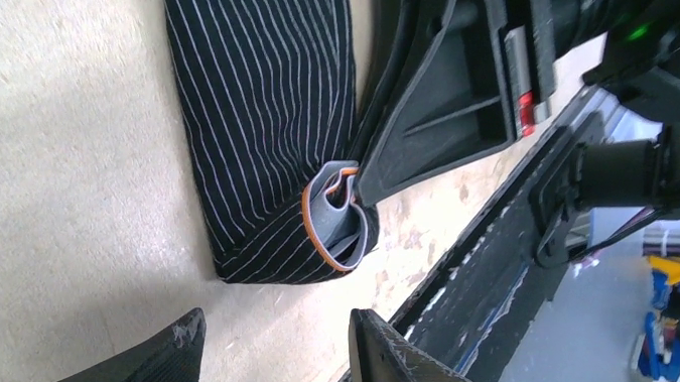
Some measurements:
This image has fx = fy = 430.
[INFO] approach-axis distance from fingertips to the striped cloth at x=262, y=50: 3.8 inches
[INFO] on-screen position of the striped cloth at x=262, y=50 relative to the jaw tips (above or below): above
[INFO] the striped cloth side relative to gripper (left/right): left
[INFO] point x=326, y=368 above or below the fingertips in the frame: below
